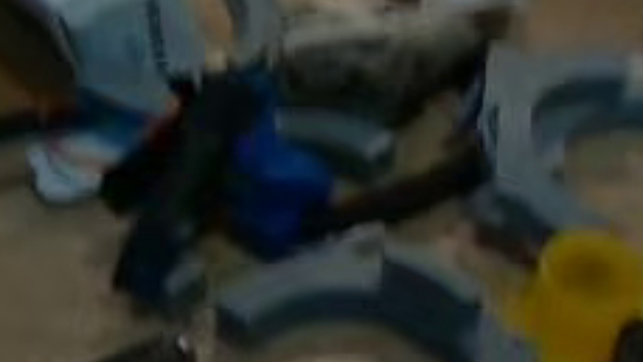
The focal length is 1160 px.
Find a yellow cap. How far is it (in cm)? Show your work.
Location: (577, 298)
Edge pixels: (530, 273), (617, 335)
Apparent size = √((617 - 530)² + (335 - 273)²) = 107 px
Physical size ≈ 2.0 cm
Distance from the camera = focal length · physical size / apparent size = 1160 · 2.0 / 107 = 21.7 cm
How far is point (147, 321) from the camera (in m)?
0.218
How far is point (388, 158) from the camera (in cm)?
25.4
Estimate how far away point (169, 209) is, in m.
0.216
